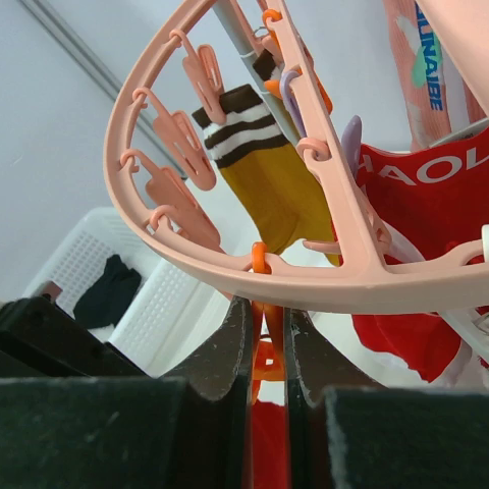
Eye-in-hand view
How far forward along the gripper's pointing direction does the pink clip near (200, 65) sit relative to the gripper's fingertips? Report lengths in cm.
21.0 cm

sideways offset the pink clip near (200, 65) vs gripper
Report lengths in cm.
5.7 cm left

